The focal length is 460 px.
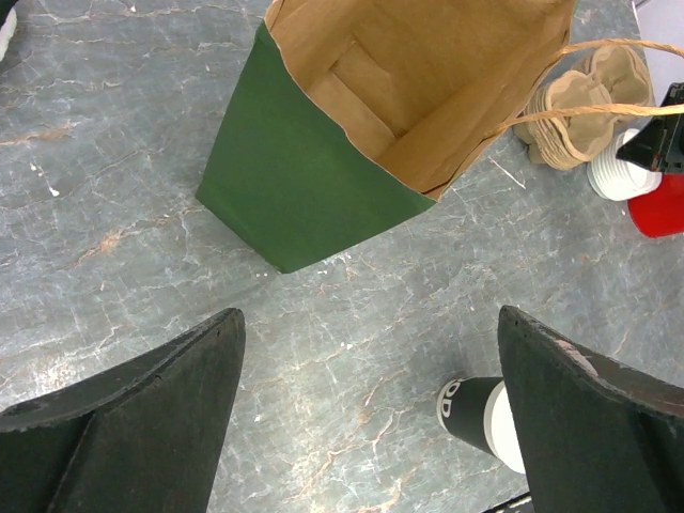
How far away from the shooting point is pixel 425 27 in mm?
391

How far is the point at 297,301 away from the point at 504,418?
21.9 centimetres

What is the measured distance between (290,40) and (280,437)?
13.17 inches

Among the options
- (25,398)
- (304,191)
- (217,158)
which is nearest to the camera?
(304,191)

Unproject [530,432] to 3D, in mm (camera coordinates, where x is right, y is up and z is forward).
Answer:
(48, -45, 113)

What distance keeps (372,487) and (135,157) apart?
15.10 inches

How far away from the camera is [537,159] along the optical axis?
1.932ft

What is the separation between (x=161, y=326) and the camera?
0.407 meters

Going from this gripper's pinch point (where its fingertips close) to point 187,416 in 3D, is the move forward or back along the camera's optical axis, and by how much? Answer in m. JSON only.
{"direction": "back", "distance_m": 0.044}

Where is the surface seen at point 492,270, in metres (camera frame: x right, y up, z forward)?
(0.185, -0.018, 0.555)

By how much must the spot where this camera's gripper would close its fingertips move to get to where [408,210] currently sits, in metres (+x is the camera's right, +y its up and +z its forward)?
(0.024, 0.042, 0.075)

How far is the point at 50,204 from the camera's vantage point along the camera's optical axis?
1.277ft

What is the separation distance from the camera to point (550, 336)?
10.9 centimetres

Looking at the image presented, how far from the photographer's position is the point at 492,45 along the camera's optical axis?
1.182 feet

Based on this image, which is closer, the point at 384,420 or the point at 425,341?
the point at 384,420

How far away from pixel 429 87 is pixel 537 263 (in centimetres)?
28.3

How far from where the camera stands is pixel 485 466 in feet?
1.675

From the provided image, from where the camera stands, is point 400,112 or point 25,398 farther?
point 400,112

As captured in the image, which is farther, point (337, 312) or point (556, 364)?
point (337, 312)

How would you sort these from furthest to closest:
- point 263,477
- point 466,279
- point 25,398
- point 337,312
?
point 466,279 → point 337,312 → point 263,477 → point 25,398

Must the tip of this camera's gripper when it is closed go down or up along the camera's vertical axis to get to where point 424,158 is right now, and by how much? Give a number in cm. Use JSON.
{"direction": "up", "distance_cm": 8.3}

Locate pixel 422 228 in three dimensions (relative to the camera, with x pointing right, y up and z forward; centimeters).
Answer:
(9.3, 3.2, 52.5)

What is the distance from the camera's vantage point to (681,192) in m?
0.610

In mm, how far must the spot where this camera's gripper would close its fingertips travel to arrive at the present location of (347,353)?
328

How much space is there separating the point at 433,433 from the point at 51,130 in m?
0.459

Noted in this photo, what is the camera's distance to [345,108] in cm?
49.7

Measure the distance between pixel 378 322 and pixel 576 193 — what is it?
1.208 ft
